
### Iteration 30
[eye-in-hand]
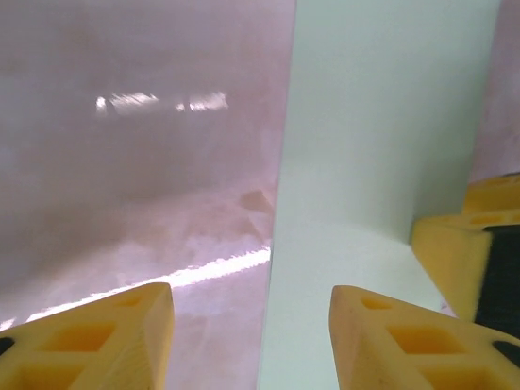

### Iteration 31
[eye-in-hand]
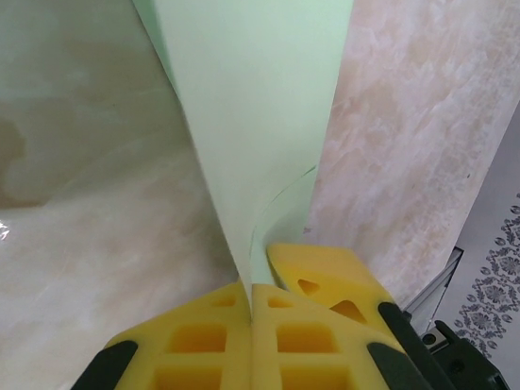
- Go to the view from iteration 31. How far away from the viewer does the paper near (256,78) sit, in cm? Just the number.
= 13.4
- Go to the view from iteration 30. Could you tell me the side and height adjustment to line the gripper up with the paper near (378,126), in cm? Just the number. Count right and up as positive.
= [5.2, 2.0]
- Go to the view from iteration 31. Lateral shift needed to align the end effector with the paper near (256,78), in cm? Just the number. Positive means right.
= 0.1
